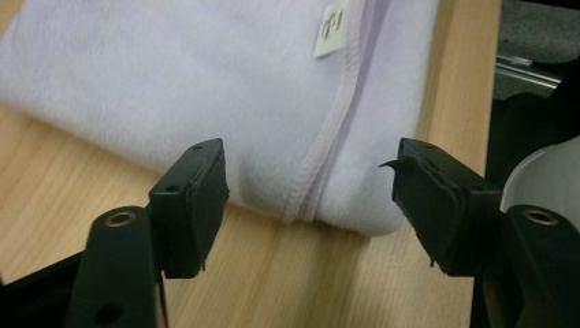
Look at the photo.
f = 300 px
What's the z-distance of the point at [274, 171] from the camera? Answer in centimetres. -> It's 10.0 cm away.
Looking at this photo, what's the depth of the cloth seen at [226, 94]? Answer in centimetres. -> 11.3 cm.
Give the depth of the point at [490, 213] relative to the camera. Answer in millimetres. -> Roughly 66 mm.
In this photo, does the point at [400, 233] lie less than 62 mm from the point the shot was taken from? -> no
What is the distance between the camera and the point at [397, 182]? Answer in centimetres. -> Depth: 9.3 cm.
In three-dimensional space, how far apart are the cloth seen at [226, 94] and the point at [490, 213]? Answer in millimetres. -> I get 92 mm.
